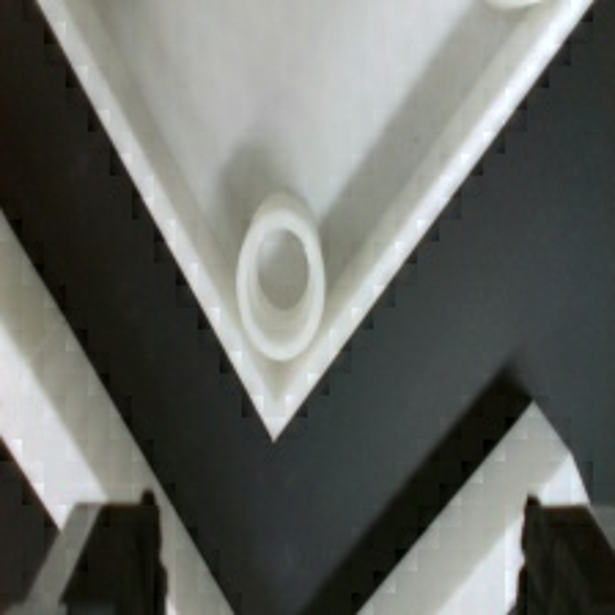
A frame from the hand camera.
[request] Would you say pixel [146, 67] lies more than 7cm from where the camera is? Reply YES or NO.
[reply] YES
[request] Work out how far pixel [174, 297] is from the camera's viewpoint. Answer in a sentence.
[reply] The depth of pixel [174, 297] is 18.6cm.
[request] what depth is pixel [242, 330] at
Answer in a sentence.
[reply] Measured from the camera, pixel [242, 330] is 17.6cm away.
